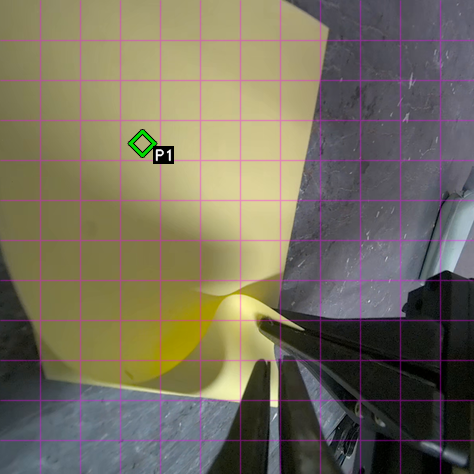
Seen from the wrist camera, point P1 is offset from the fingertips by 3.4 cm to the left.
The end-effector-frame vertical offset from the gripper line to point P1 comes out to 7.4 cm up.
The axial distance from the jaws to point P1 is 1.1 cm.
